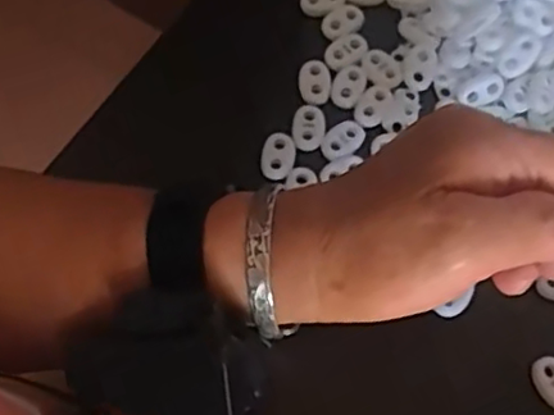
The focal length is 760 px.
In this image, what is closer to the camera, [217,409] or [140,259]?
[217,409]

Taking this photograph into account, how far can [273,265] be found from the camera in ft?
0.838

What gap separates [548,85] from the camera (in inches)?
14.23

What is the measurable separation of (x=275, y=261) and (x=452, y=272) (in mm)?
59

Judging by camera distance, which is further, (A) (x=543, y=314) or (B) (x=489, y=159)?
(A) (x=543, y=314)

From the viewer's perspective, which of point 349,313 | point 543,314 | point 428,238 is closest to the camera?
point 428,238

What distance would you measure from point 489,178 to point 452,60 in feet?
0.478

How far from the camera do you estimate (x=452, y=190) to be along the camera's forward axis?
235mm

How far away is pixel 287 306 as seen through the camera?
25.8cm

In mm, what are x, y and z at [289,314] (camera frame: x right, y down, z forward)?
(4, 37, 259)

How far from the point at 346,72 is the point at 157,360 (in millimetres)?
185

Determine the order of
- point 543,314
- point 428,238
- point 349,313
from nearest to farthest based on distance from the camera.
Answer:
1. point 428,238
2. point 349,313
3. point 543,314

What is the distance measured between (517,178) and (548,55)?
14.5cm

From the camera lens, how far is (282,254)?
25.5 cm

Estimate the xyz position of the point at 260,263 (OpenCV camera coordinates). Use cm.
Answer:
(-0.5, 1.9, 25.4)

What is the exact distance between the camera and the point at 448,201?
231mm

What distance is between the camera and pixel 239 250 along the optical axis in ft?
0.842

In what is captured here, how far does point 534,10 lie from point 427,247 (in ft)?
0.608

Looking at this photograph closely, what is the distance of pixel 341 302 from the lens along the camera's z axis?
248mm

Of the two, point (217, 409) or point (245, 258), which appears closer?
point (217, 409)

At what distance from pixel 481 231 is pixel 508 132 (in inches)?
1.54

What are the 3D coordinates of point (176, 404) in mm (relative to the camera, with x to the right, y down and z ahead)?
(-32, 62, 237)

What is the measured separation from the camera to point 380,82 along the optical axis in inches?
14.51
